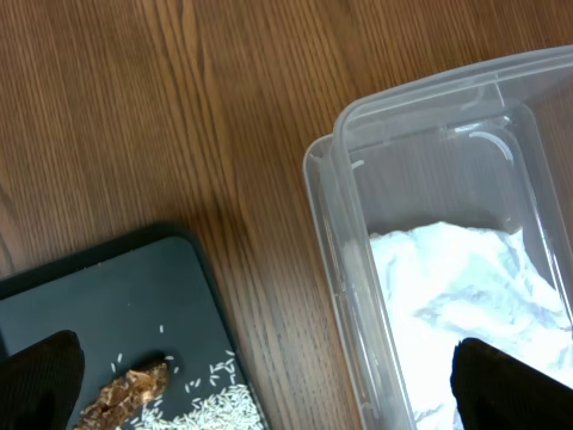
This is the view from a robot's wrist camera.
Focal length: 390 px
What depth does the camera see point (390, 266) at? 27.8 centimetres
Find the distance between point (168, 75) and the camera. 29.2 centimetres
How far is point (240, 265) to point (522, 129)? 24.8 centimetres
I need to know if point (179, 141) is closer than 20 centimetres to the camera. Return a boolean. false
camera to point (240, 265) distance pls 28.9 centimetres
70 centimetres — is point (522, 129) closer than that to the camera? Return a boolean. true
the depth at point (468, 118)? 30.8 centimetres
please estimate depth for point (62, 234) 27.4 centimetres
